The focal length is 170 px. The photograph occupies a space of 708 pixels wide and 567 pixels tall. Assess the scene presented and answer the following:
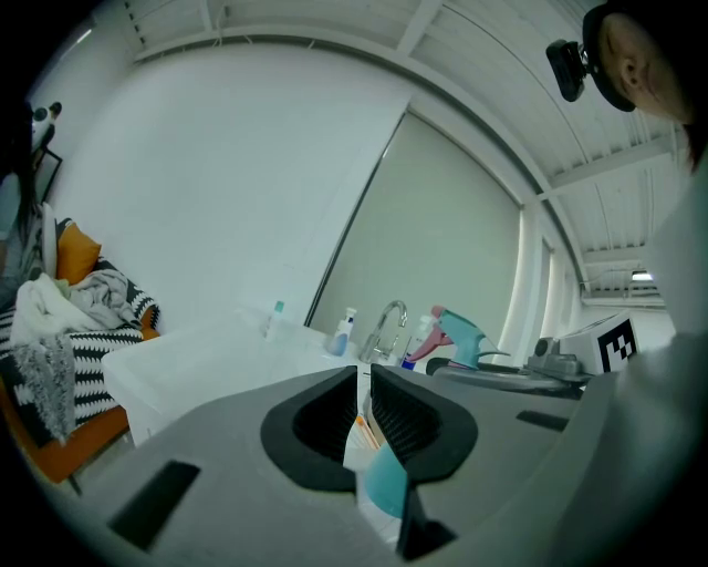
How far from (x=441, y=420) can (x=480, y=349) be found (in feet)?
0.35

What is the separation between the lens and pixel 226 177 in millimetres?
533

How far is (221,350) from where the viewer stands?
11.84 inches

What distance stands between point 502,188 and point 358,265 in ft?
5.83

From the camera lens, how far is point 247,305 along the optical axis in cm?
55.5

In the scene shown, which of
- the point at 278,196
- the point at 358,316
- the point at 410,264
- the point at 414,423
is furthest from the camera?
the point at 410,264

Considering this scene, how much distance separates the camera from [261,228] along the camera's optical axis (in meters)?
0.57

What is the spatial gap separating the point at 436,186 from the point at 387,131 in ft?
1.66

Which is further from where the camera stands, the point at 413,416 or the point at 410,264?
the point at 410,264

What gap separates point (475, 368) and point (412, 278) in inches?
33.53

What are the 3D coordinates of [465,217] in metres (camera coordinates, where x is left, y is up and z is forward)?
(-0.799, 0.489, 1.072)

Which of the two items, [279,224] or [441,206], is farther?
[441,206]

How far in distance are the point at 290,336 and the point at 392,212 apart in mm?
826

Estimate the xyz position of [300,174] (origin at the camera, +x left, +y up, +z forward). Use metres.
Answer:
(0.240, 0.458, 0.610)

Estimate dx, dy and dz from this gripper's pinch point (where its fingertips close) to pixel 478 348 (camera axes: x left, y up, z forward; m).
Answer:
(-0.101, -0.005, 0.016)

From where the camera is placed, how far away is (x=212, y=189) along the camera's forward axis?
1.705 feet

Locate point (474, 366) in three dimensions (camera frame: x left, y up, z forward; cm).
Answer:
(-10.3, -7.3, 12.2)

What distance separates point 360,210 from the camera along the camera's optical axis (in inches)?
34.04

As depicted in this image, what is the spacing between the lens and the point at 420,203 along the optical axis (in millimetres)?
968

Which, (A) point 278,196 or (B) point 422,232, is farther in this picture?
(B) point 422,232

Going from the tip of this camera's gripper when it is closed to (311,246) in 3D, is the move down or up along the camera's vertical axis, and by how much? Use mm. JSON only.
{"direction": "up", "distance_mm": 195}

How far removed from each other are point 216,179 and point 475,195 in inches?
67.25

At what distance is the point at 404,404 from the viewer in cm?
7.5

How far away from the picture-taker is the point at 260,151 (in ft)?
1.86

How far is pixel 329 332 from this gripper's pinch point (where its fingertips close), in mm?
752

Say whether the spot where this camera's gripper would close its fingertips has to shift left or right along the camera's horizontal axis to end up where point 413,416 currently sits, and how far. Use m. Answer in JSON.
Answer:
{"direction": "right", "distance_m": 0.019}

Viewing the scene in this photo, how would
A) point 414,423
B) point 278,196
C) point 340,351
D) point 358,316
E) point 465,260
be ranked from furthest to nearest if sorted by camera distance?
point 465,260 → point 358,316 → point 278,196 → point 340,351 → point 414,423
